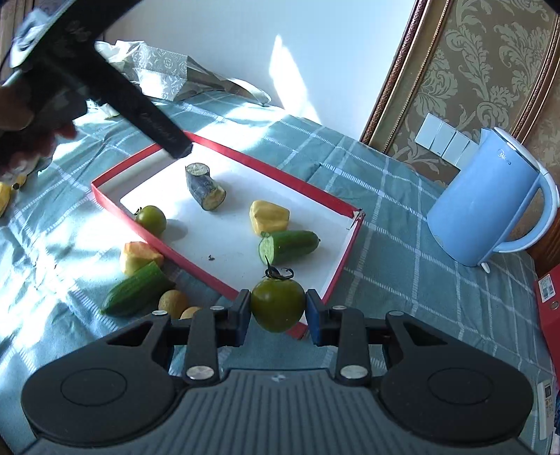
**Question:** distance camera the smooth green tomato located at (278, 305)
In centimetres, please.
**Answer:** 13.3

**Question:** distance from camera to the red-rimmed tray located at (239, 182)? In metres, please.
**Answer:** 0.374

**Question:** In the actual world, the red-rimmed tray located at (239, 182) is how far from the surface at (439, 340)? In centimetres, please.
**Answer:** 34.4

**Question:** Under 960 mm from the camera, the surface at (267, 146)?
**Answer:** Yes.

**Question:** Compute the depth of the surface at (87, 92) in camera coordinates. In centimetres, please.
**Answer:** 9.4

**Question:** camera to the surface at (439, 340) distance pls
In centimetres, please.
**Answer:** 6.5

